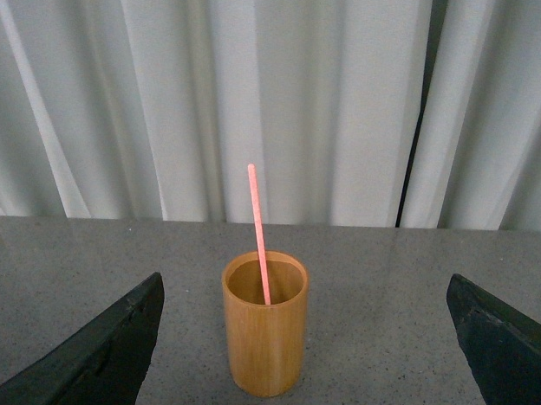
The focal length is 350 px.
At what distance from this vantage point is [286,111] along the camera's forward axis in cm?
55.0

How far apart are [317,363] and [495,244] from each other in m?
0.407

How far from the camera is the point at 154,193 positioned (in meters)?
0.662

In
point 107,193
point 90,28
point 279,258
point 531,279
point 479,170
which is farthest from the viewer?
point 107,193

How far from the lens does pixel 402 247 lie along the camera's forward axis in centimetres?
58.1

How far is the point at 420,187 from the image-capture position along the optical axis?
1.952ft

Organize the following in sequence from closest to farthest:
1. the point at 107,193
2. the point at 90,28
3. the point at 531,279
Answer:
the point at 531,279 → the point at 90,28 → the point at 107,193

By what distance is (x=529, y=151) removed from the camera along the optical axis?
1.838ft

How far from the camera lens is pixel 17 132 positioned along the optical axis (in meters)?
0.627

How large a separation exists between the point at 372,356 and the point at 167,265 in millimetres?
329

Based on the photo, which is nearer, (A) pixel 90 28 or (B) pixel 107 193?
(A) pixel 90 28

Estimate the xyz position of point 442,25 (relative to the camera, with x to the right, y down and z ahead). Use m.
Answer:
(0.242, -0.250, 0.483)

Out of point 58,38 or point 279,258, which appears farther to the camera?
point 58,38

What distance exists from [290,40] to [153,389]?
1.580 feet

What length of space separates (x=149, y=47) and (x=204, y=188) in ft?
0.830

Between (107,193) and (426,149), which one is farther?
(107,193)

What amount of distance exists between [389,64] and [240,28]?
218 millimetres

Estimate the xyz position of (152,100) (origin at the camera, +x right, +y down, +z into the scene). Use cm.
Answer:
(-18.5, -16.0, 54.0)

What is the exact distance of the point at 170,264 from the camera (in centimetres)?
54.9

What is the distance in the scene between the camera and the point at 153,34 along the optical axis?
494 millimetres

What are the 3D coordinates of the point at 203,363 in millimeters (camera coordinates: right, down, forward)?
(-76, 183, 388)

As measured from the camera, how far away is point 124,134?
635 mm
